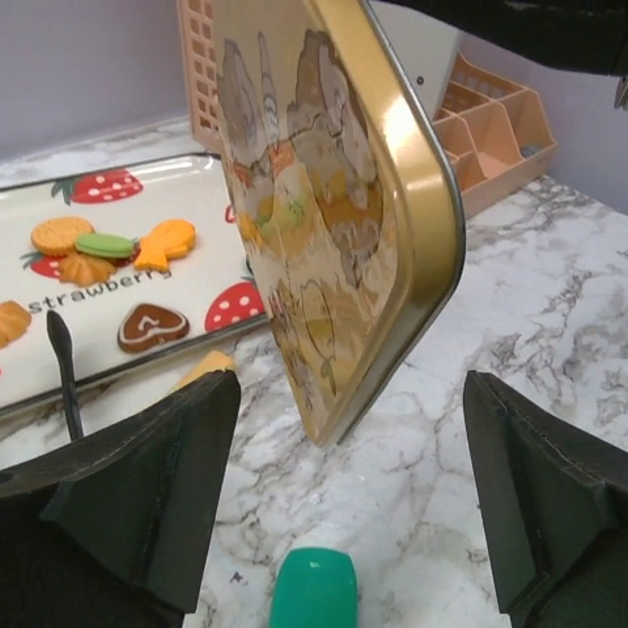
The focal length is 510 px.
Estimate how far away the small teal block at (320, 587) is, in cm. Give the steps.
Actual size ≈ 4.2 cm
Edges: (275, 587), (357, 587)
Size in the image = 357 − 275 = 82 px
Depth = focal length × actual size / size in the image = 510 × 4.2 / 82 = 26.1 cm
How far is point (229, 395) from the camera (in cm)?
14.4
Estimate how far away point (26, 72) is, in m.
0.511
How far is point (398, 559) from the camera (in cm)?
29.4
